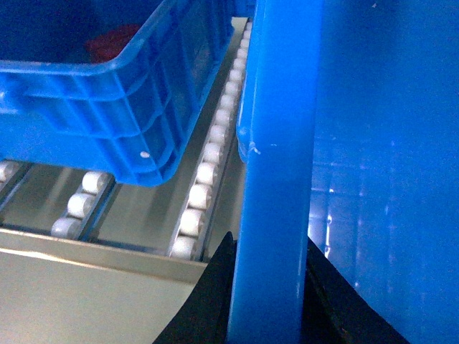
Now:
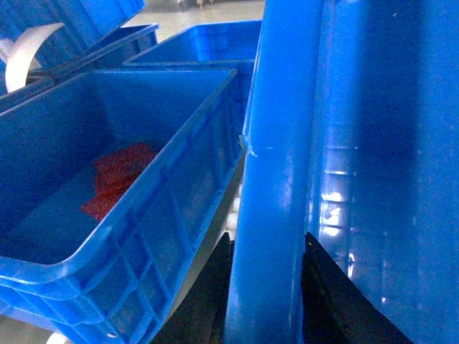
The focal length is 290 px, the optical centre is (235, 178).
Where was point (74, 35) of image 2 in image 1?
out of view
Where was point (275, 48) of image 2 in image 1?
out of view
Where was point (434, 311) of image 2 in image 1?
[398, 144]
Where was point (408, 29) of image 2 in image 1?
out of view
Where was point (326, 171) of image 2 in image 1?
hidden
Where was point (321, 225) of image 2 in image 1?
hidden
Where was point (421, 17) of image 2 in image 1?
out of view
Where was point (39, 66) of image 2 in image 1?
out of view
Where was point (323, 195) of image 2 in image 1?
hidden
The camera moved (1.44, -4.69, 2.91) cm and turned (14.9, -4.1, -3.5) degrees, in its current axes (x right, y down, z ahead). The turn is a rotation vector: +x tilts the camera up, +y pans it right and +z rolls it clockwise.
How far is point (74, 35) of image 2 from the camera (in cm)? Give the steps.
Same point in image 1: out of view, so can't triangulate
Estimated depth ≈ 67.0 cm
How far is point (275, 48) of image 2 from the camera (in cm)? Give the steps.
Same point in image 1: out of view, so can't triangulate
Estimated depth ≈ 8.3 cm
